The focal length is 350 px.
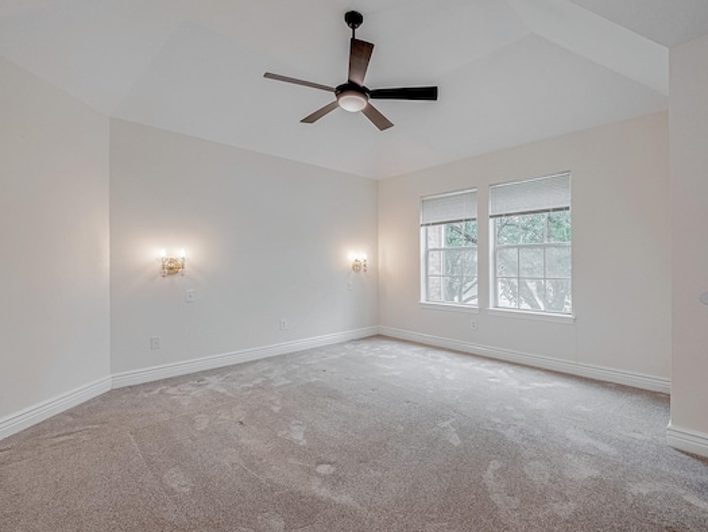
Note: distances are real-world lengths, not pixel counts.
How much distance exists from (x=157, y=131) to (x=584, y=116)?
460 centimetres

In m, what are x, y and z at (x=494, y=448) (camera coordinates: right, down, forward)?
(0.95, 1.23, 2.32)

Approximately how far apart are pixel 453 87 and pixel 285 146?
2.29m

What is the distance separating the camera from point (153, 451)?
2518 mm

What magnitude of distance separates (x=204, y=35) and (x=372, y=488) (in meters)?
3.85

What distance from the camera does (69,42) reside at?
117 inches

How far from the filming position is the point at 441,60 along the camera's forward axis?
3.55 meters

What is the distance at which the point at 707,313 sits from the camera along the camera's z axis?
211 centimetres

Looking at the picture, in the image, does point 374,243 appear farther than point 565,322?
Yes

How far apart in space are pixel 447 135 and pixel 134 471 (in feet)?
15.0

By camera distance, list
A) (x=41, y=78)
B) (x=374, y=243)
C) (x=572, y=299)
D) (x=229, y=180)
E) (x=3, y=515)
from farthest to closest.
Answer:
(x=374, y=243), (x=229, y=180), (x=572, y=299), (x=41, y=78), (x=3, y=515)

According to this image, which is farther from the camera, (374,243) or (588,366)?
(374,243)

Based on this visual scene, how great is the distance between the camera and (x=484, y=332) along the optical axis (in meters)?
4.63

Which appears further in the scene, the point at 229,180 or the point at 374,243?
the point at 374,243

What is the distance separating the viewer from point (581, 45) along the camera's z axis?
287 centimetres

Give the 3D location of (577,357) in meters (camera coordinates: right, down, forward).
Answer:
(2.50, 1.01, 3.73)

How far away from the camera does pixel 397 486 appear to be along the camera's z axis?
1968 mm

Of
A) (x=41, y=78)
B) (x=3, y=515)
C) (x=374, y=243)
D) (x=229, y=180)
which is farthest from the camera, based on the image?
(x=374, y=243)

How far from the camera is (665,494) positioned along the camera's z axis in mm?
1770

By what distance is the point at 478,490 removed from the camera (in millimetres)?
1890

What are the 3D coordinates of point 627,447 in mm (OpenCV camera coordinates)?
(1854, 1224, 2246)

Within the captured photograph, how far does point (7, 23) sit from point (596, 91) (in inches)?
189

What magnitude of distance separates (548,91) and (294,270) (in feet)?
12.4
